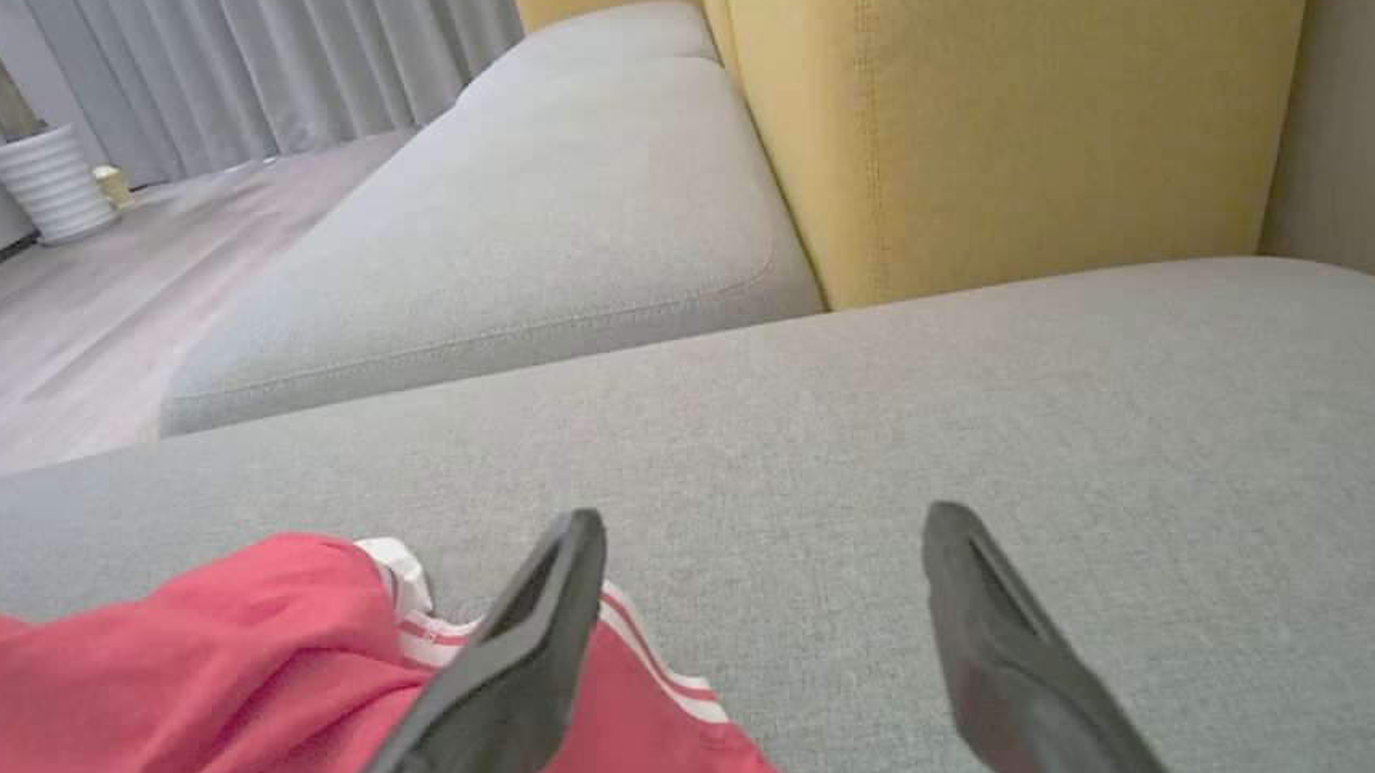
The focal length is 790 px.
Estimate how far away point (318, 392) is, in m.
0.616
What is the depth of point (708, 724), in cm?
21.5
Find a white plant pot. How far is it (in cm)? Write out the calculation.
Location: (40, 169)
Edge pixels: (17, 201), (89, 165)
Apparent size = √((89 - 17)² + (201 - 165)²) = 80 px
Real size ≈ 27.8 cm
Distance = focal length · real size / apparent size = 790 · 27.8 / 80 = 274.5 cm
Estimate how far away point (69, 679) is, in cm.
18.1
